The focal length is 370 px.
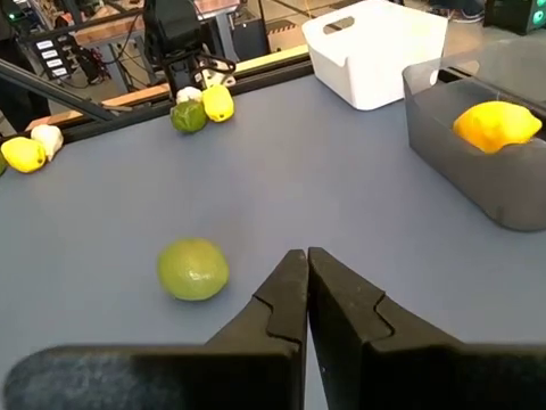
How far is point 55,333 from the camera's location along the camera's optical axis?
30.4 centimetres

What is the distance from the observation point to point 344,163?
16.70 inches

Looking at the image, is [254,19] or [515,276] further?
[254,19]

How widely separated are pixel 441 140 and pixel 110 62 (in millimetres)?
2022

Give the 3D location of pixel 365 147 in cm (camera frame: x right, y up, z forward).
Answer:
(11.1, 6.9, 44.4)

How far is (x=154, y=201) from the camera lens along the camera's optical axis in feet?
1.43

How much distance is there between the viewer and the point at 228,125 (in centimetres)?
56.0

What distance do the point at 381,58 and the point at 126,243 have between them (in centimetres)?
37.7

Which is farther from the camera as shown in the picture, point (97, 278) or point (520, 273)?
point (97, 278)

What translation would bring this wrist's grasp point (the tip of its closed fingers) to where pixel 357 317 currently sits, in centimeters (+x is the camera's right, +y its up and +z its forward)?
(0.7, -0.1, -4.4)

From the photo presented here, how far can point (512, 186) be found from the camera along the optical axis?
27.6 cm

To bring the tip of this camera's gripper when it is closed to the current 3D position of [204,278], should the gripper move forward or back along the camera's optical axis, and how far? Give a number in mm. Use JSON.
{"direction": "forward", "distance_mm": 174}

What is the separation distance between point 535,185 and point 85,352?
315 millimetres

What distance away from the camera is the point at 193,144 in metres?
0.53

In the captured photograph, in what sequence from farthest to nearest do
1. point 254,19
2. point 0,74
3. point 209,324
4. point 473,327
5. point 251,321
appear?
point 254,19 > point 0,74 > point 209,324 > point 473,327 > point 251,321

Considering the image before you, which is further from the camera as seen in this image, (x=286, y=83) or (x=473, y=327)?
(x=286, y=83)

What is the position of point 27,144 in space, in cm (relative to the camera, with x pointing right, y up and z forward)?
(-36.9, 9.2, 54.4)

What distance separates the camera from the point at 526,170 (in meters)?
0.26

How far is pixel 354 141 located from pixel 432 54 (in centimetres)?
16.3

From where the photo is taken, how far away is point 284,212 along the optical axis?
0.37 metres

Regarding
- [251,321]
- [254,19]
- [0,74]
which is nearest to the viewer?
[251,321]

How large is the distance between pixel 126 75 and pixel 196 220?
192.0 centimetres

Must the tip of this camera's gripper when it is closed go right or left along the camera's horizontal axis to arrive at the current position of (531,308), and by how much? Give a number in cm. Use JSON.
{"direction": "right", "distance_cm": 16.5}

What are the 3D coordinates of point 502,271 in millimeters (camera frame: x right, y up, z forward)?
(170, -49, 275)

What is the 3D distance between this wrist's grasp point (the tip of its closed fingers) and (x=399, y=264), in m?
0.21

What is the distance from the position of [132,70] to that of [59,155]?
1.74 metres

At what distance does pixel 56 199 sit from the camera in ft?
1.58
